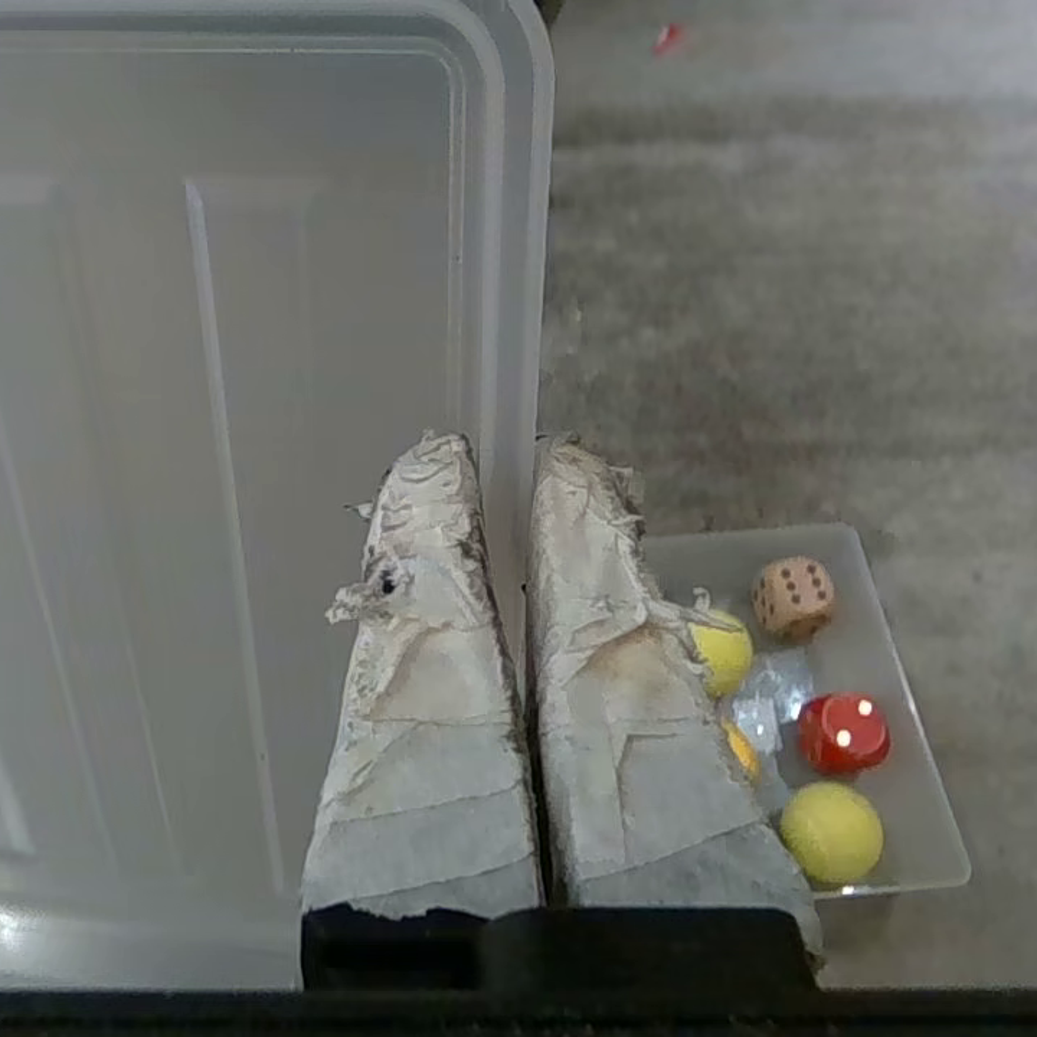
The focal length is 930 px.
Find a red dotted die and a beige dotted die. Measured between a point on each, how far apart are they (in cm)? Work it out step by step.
Red dotted die: pixel (844, 732), depth: about 65.8 cm
Beige dotted die: pixel (792, 595), depth: about 70.9 cm
Offset across the image: about 9.5 cm
Depth offset = 70.9 - 65.8 = 5.1 cm
Straight-line distance = sqrt(offset across the image^2 + depth offset^2) = sqrt(9.5^2 + 5.1^2) = 10.8 cm
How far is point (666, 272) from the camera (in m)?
0.951
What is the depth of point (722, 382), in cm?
88.0
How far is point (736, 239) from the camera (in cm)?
97.4
